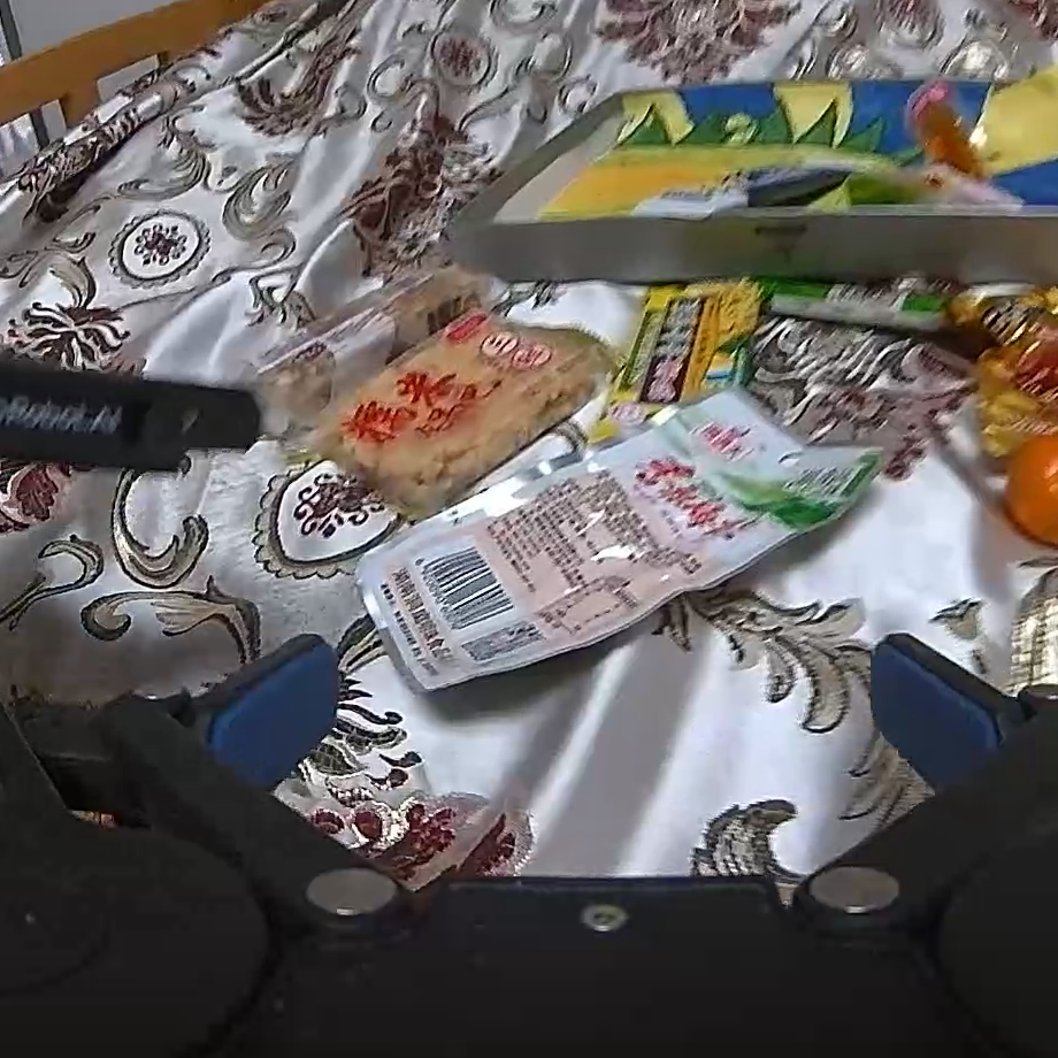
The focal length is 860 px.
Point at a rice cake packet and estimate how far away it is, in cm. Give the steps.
Pixel: (546, 565)
Edge pixels: (390, 639), (800, 440)
Size in the image = √((800 − 390)² + (639 − 440)²) = 456 px
Actual size ≈ 15.4 cm
Distance from the camera = focal length × actual size / size in the image = 860 × 15.4 / 456 = 29.0 cm
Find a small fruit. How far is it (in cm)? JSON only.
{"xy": [1057, 487], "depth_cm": 23.1}
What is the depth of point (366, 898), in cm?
5.4
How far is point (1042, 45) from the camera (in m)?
0.622
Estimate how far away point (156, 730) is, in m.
0.075
